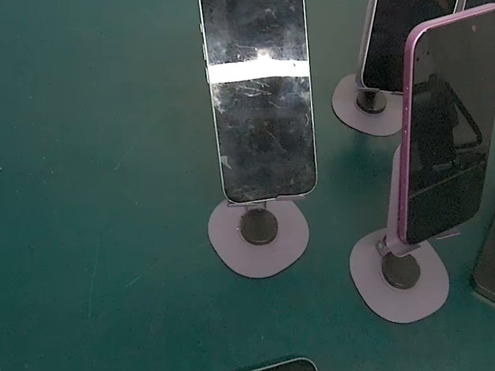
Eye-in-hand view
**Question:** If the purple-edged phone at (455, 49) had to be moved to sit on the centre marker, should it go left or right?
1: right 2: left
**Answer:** 2

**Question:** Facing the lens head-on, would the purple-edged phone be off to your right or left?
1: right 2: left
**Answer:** 2

